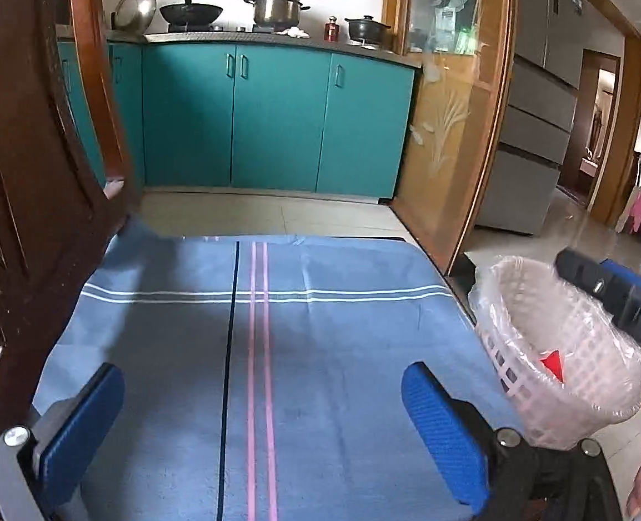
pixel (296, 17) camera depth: 1397 millimeters
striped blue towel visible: yes
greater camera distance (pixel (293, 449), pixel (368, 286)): pixel (368, 286)
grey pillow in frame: no
